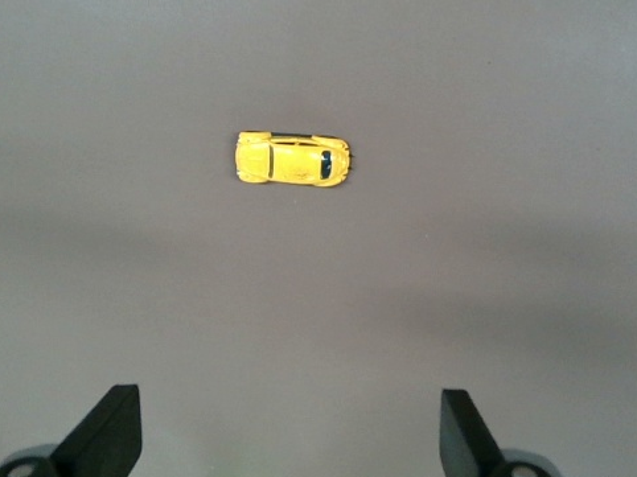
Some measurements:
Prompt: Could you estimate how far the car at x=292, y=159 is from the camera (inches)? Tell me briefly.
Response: The car at x=292, y=159 is at a depth of 18.0 inches.

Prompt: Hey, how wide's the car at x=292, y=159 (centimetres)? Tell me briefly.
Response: Width-wise, the car at x=292, y=159 comes in at 4.5 centimetres.

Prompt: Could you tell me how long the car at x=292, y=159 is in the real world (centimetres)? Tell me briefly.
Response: The longest visible dimension of the car at x=292, y=159 is 10.6 centimetres.

